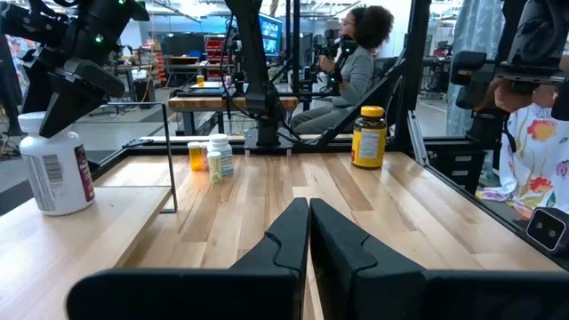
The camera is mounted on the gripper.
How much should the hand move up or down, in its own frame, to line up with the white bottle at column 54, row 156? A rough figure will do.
It's 6 cm down.
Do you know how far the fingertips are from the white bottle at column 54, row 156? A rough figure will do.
The white bottle at column 54, row 156 is 38 cm away.
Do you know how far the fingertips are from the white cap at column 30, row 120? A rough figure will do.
The white cap at column 30, row 120 is 40 cm away.
